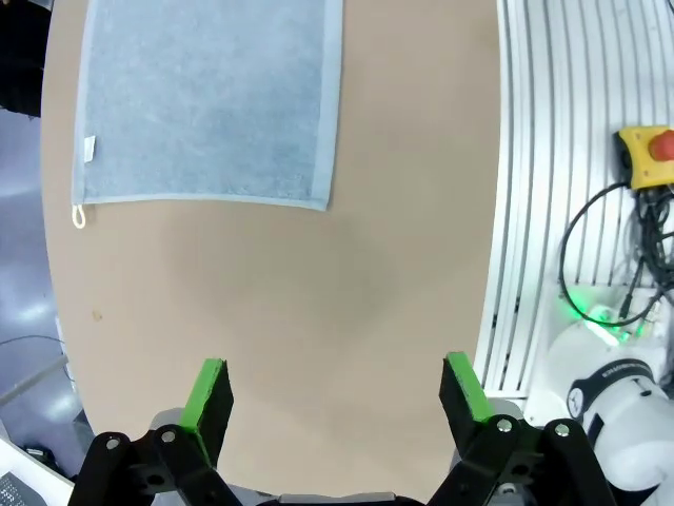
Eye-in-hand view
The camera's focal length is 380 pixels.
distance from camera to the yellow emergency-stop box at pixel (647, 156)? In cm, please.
35.5 centimeters
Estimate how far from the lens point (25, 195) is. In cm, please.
155.4 centimeters
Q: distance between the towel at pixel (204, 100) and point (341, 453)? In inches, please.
17.6 inches
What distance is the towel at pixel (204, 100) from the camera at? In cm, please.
36.7 centimeters
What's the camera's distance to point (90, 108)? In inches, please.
15.5 inches
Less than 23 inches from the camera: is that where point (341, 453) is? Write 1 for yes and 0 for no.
1
